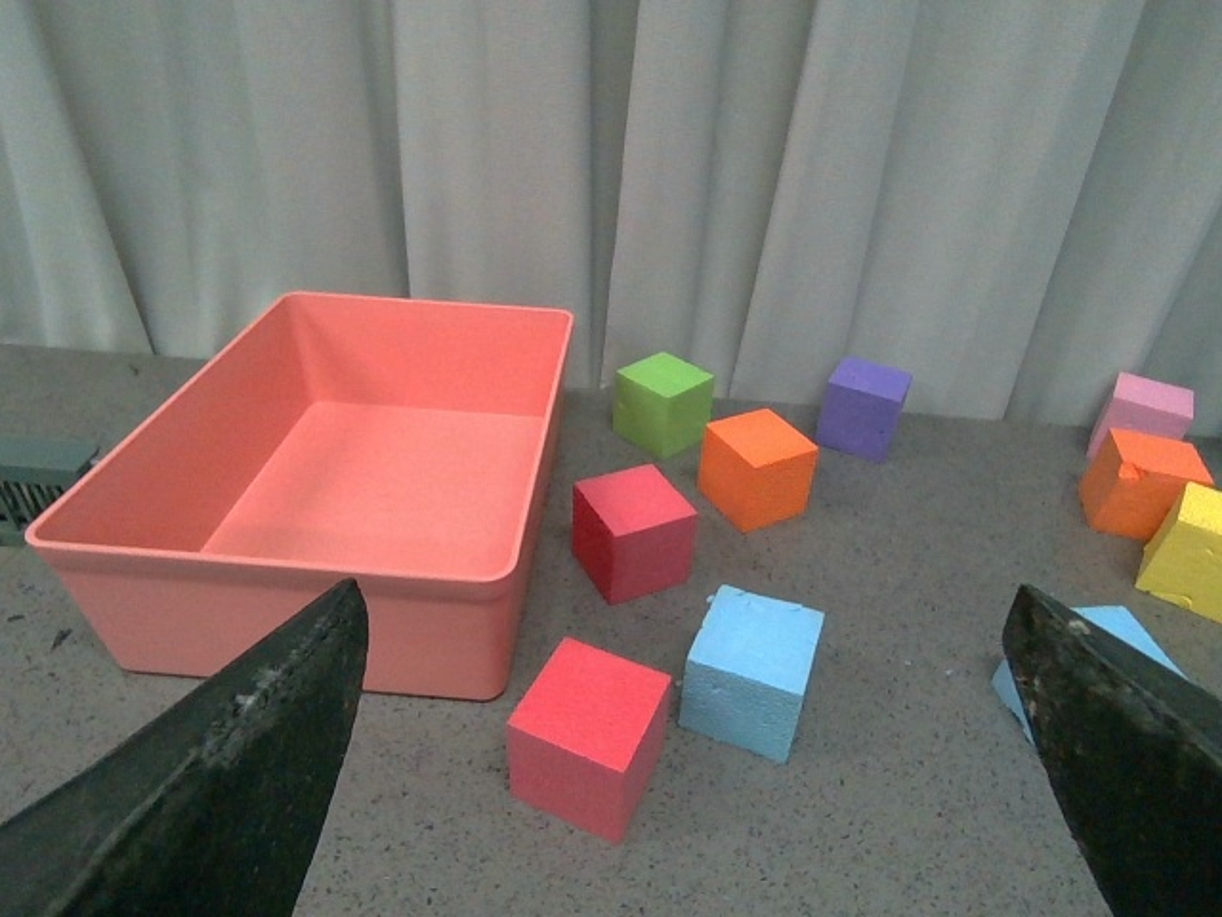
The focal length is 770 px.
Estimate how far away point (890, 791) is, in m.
0.391
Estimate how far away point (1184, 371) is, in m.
0.703
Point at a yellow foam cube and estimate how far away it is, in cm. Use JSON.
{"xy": [1180, 562], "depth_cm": 51.1}
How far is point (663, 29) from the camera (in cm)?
56.5
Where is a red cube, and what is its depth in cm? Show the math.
Location: (587, 726)
Opposite edges: (551, 813), (620, 657)
Size in the image = √((620 − 551)² + (813 − 657)²) = 171 px
True size ≈ 8.0 cm
Distance from the camera = focal length × true size / size in the image = 770 × 8.0 / 171 = 36.0 cm
